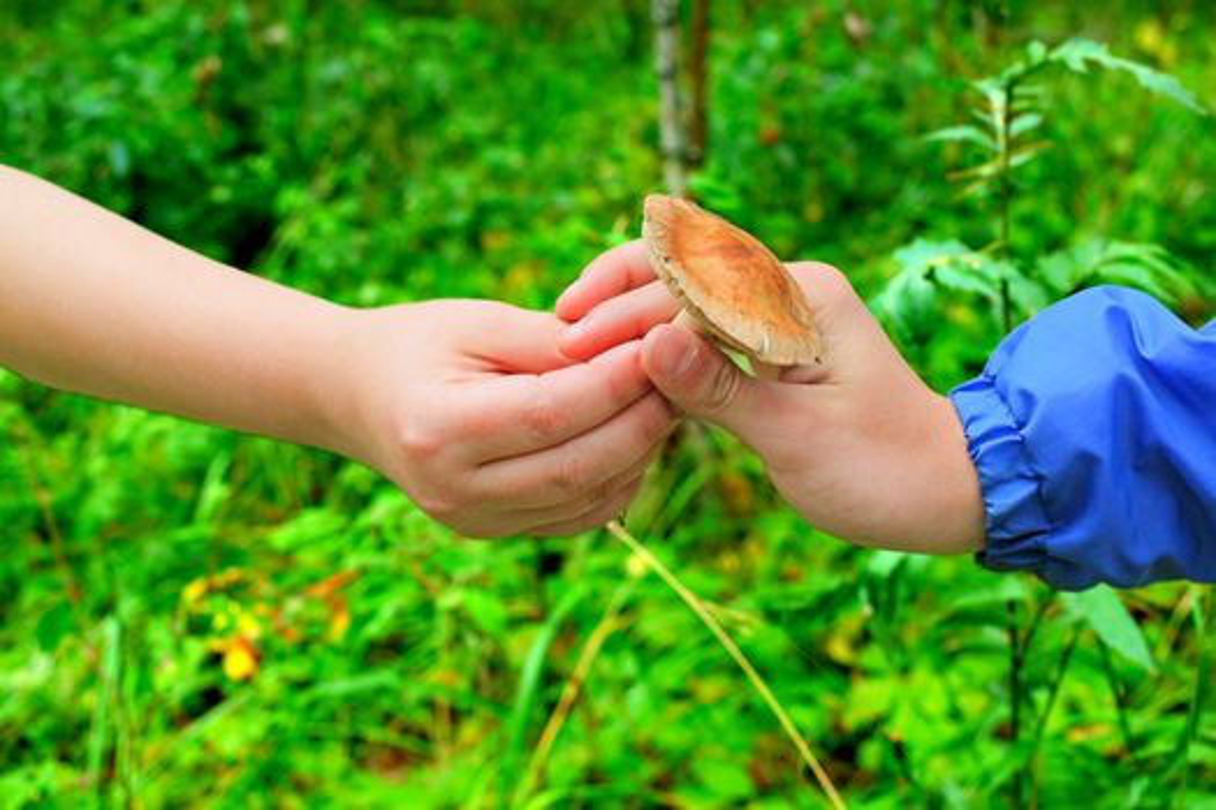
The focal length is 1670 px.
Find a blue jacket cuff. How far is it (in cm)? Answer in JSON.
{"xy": [1004, 482], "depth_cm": 48.8}
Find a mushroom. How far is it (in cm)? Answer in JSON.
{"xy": [730, 285], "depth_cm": 46.8}
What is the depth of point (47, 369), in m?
0.55
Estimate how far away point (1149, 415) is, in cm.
47.4
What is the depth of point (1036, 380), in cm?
48.5
